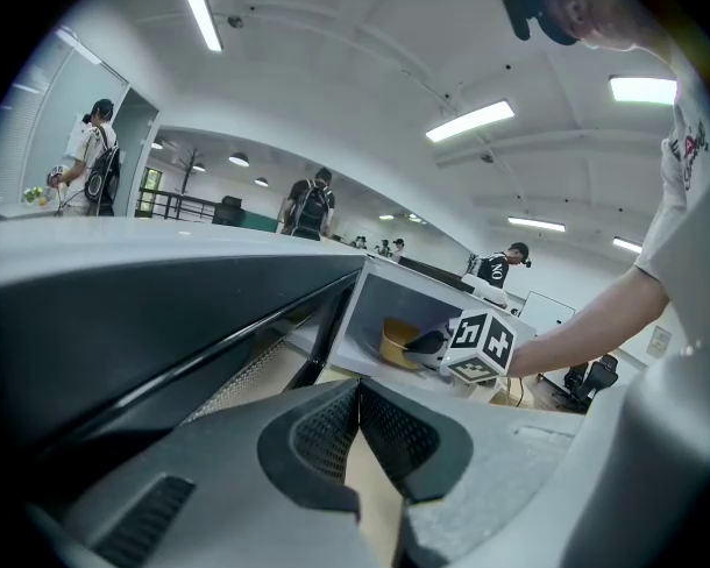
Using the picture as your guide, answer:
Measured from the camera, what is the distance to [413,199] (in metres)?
3.42

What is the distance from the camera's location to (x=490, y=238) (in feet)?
14.68

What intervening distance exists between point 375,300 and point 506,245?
18.132 ft

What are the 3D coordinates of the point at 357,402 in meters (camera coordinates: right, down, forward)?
(0.001, 0.074, 0.098)

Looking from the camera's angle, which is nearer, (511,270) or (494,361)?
(494,361)

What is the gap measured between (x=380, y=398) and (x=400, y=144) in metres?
4.18

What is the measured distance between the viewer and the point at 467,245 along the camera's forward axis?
4.30 meters

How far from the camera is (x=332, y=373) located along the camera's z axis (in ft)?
1.14

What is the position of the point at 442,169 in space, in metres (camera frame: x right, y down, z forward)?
(2.010, -2.681, 3.420)

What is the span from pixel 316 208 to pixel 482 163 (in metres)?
3.39

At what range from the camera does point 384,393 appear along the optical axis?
0.280 ft

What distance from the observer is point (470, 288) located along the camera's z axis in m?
0.29

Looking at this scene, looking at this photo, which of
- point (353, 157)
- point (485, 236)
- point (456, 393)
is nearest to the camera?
point (456, 393)

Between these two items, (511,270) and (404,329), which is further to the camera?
(511,270)

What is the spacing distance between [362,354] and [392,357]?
6.7cm

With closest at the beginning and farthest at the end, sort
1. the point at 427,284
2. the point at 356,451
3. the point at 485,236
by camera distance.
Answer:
the point at 356,451 → the point at 427,284 → the point at 485,236

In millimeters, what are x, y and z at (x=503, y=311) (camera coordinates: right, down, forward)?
(313, 56, 302)

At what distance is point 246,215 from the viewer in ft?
8.44

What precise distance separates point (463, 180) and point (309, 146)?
3.50m

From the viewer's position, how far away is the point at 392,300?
1.862 feet

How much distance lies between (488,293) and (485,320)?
20.2cm

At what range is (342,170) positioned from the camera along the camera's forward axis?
2.82 m

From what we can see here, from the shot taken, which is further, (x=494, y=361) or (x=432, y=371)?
(x=432, y=371)
